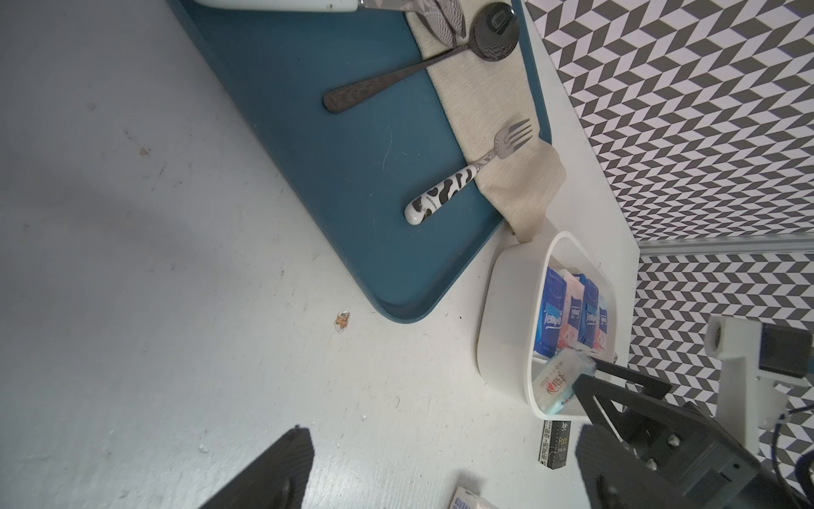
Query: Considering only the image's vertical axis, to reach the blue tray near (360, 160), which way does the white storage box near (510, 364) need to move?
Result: up
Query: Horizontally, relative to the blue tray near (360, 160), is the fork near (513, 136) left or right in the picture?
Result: right
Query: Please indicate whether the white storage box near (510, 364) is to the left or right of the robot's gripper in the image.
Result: right
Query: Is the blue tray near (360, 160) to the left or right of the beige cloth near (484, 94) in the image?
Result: left
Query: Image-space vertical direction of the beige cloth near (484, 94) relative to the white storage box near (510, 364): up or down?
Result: up
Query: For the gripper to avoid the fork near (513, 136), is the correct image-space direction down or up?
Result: down
